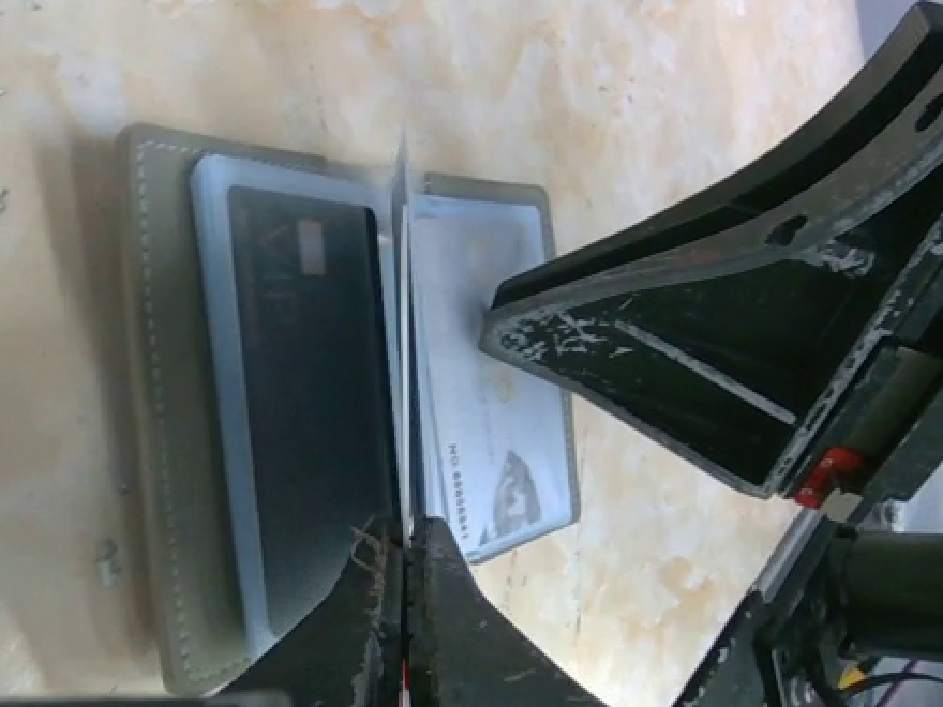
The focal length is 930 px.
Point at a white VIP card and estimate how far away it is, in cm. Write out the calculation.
Position in the image: (502, 493)
Edges: (471, 200), (506, 550)
Span in pixels = √((506 - 471)² + (550 - 200)²) = 352 px
Real span ≈ 9.6 cm
Depth = focal length · real span / span in pixels = 930 · 9.6 / 352 = 25.4 cm
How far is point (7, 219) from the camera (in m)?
0.16
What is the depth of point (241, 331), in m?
0.18
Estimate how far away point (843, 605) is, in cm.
44.9
